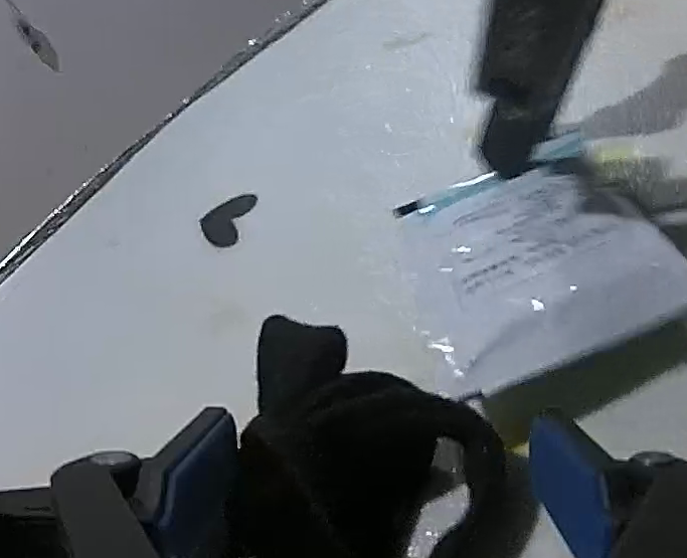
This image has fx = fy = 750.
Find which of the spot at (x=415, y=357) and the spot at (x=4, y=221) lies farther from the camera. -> The spot at (x=4, y=221)
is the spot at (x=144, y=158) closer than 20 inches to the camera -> Yes
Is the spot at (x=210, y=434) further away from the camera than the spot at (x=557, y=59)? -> No
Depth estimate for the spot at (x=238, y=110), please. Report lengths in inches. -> Roughly 14.2 inches
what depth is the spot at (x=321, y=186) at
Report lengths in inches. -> Roughly 11.3 inches
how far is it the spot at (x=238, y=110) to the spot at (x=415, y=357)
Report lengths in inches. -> Roughly 7.8 inches
